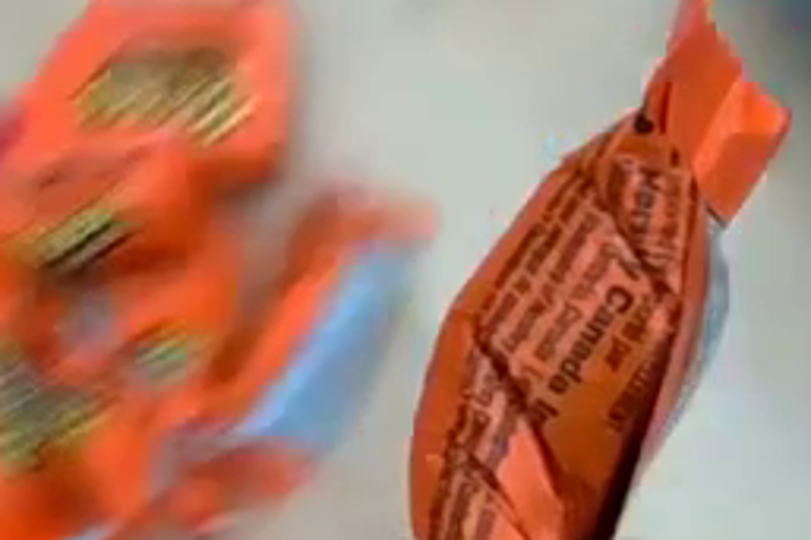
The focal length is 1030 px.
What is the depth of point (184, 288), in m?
0.247
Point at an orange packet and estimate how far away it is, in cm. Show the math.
Location: (588, 314)
Opposite edges: (440, 331), (670, 419)
Apparent span = √((670 − 440)² + (419 − 331)²) = 246 px
Physical span ≈ 1.9 cm
Distance from the camera = focal length × physical span / apparent span = 1030 × 1.9 / 246 = 8.0 cm
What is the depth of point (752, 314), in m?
0.244
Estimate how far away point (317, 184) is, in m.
0.261
